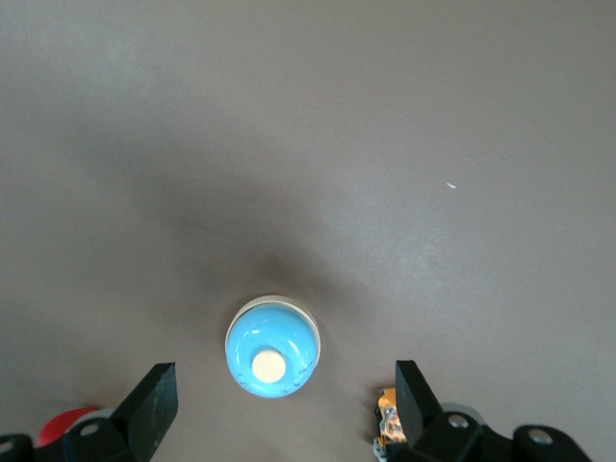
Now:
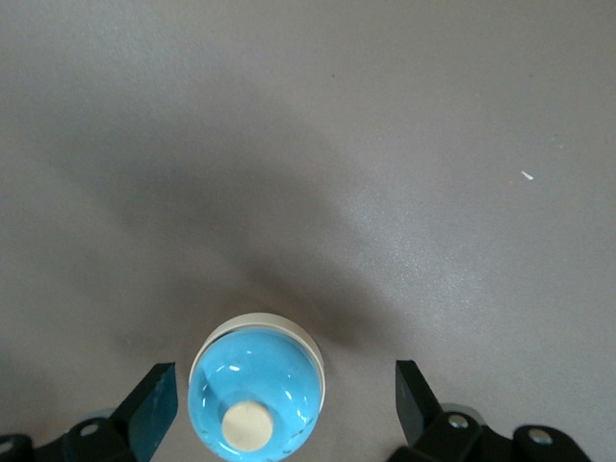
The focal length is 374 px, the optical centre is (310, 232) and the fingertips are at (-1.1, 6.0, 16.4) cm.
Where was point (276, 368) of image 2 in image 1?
[285, 330]
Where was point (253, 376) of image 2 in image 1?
[270, 335]
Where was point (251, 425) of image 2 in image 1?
[271, 365]
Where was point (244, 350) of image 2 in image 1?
[262, 320]
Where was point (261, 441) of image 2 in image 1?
[278, 375]
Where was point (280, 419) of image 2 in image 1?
[290, 361]
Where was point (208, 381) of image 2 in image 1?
[239, 342]
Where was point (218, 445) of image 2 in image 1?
[250, 382]
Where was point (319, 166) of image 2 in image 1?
[304, 189]
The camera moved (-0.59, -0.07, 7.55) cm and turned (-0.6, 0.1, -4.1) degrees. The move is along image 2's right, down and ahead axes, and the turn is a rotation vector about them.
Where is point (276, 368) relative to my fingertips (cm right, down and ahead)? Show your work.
In image 1: (285, 330)
Lens distortion: small
With the camera's turn undone = (285, 330) rotated by (0.6, -0.1, 4.1) degrees = (278, 324)
Shift in y = 324 - 368 = -44 px
Pixels from centre = 324 - 232 = 92 px
Depth = (focal length * move down - pixels from centre * move ahead) / shift = (374 * (-0.07) - 92 * 7.55) / (-44) = (-26.18 - 694.6) / (-44) = -720.78 / (-44) = 16.4 cm
Right of the camera = (x - centre x) * depth / focal length = (276 - 310) * 16.4 / 374 = -1.5 cm
Down from the camera = (y - centre y) * depth / focal length = (368 - 232) * 16.4 / 374 = 6.0 cm
From the fingertips = (right, down, depth) - fingertips = (-1.5, 6.0, 16.4) - (-1.1, 6.0, 16.4) = (-0.4, 0.0, 0.0) cm
Is that point where the fingertips would close? yes
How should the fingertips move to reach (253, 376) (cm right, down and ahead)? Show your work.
In image 1: (270, 335)
Lens distortion: small
With the camera's turn undone = (270, 335) rotated by (0.6, -0.1, 4.1) degrees = (262, 328)
Shift in y = 328 - 376 = -48 px
Pixels from centre = 328 - 232 = 96 px
Depth = (focal length * move down - pixels from centre * move ahead) / shift = (374 * (-0.07) - 96 * 7.55) / (-48) = (-26.18 - 724.8) / (-48) = -750.98 / (-48) = 15.6 cm
Right of the camera = (x - centre x) * depth / focal length = (253 - 310) * 15.6 / 374 = -2.4 cm
Down from the camera = (y - centre y) * depth / focal length = (376 - 232) * 15.6 / 374 = 6.0 cm
From the fingertips = (right, down, depth) - fingertips = (-2.4, 6.0, 15.6) - (-1.1, 6.0, 16.4) = (-1.3, 0.0, -0.8) cm
Is that point where the fingertips would close? yes
